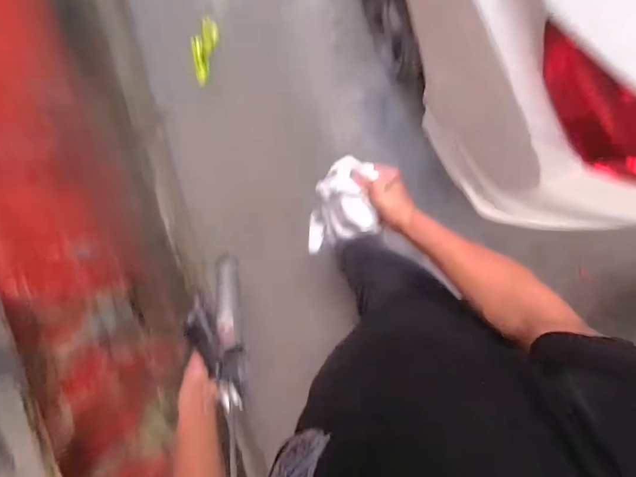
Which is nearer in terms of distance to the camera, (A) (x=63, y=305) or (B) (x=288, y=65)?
(A) (x=63, y=305)

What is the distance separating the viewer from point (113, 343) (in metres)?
1.34

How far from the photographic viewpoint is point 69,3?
5.325 ft

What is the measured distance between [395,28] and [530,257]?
3.332ft

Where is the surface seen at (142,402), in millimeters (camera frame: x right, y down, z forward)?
(-624, 591, 1425)

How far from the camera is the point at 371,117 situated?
148.1cm

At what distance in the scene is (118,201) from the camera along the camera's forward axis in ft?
5.04

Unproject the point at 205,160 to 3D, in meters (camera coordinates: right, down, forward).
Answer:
(-0.455, -0.317, 1.600)

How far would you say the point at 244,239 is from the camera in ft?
5.68

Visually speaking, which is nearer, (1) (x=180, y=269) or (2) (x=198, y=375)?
(2) (x=198, y=375)

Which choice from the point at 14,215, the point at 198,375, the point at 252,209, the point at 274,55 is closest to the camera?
the point at 198,375

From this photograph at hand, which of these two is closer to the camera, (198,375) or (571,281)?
(198,375)

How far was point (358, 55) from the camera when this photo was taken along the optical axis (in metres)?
1.41

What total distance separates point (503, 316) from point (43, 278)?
1.17 m

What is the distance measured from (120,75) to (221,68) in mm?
600

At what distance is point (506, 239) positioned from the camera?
58.09 inches

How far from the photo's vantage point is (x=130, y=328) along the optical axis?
56.47 inches

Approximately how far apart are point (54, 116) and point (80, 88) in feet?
0.61

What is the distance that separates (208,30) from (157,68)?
0.885 ft

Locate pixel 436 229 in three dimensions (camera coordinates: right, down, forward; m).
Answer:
(0.174, -0.012, 0.539)

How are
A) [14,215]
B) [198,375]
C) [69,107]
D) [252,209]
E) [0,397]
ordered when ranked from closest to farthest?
[198,375] < [0,397] < [14,215] < [69,107] < [252,209]

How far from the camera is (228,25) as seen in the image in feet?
4.90

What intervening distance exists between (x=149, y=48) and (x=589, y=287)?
1.94 m
